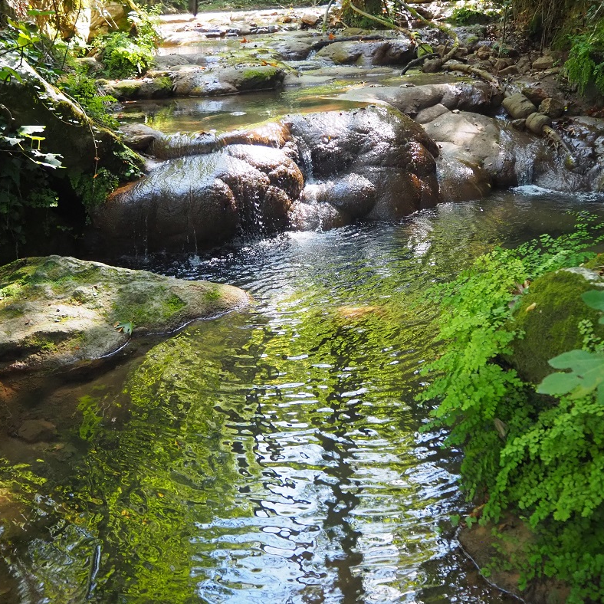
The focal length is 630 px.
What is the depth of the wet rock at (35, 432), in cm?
392.8
